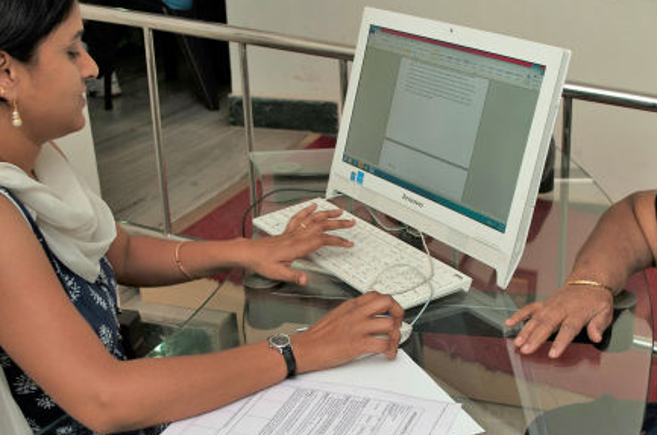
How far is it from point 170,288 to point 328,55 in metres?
1.06

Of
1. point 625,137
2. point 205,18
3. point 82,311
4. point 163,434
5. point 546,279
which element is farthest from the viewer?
point 205,18

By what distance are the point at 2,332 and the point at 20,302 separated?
6cm

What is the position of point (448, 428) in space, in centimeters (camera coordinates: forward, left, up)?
(100, -15, -27)

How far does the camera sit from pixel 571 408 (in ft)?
3.67

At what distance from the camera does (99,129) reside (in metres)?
4.53

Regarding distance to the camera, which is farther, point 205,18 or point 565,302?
point 205,18

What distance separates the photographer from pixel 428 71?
1.43 metres

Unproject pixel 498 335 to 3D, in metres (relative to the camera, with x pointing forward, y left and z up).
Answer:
(1.30, -0.28, -0.20)

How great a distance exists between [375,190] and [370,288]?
0.26 metres

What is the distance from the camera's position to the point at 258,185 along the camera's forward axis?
2.13 metres

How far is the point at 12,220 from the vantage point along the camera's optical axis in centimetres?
110

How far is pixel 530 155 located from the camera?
127cm

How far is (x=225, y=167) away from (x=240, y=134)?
0.52 m

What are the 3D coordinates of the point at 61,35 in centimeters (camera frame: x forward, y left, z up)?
(121, 39, 26)

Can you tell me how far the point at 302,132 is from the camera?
4.33 metres

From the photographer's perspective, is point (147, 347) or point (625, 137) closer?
point (147, 347)

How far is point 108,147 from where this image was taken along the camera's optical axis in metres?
4.26

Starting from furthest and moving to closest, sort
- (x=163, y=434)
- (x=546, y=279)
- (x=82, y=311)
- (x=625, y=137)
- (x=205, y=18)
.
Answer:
(x=205, y=18) → (x=625, y=137) → (x=546, y=279) → (x=82, y=311) → (x=163, y=434)

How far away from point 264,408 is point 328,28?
3245 millimetres

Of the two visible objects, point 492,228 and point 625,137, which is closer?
point 492,228

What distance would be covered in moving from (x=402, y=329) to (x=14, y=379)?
0.58m

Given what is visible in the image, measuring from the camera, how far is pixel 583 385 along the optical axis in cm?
117
